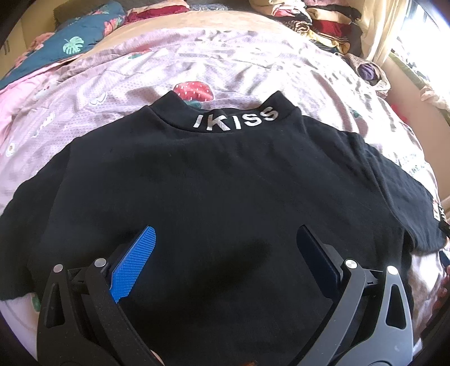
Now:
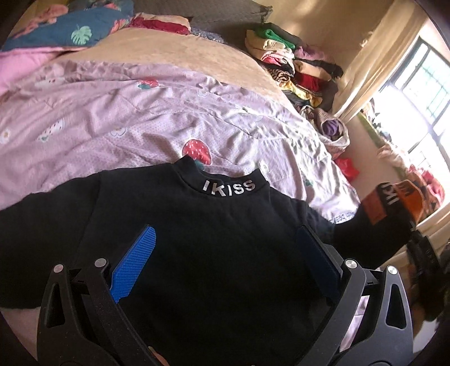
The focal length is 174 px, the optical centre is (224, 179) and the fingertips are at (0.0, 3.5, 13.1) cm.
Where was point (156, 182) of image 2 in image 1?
[128, 132]
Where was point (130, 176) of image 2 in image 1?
[100, 133]
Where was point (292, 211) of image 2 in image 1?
[342, 145]
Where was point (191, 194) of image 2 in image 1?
[176, 135]
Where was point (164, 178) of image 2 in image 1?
[138, 124]
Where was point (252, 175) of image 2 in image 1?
[272, 100]
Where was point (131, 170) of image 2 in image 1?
[102, 128]
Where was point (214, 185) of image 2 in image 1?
[210, 118]
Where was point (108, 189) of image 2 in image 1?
[76, 154]
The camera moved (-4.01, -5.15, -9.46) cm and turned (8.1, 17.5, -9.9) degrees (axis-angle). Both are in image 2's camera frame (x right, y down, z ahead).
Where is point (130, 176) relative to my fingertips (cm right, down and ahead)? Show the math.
In image 1: (100, 133)
Lens distortion: too large to triangulate
Estimated depth ≈ 20.2 cm
Right of the camera ≈ -12.2 cm
Down from the camera ≈ -0.4 cm
Offset = (right, down, depth) - fingertips = (-12.2, -0.4, 20.2) - (0.0, 3.5, 13.1) = (-12.2, -3.9, 7.1) cm
If I closed now, would that point be between the fingertips? no
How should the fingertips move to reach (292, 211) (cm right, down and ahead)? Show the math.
In image 1: (342, 145)
Lens distortion: too large to triangulate
Estimated depth ≈ 29.7 cm
Right of the camera ≈ 12.3 cm
Down from the camera ≈ 5.8 cm
Offset = (right, down, depth) - fingertips = (12.3, 5.8, 29.7) - (0.0, 3.5, 13.1) = (12.3, 2.3, 16.6) cm
If I closed now, would that point be between the fingertips? no
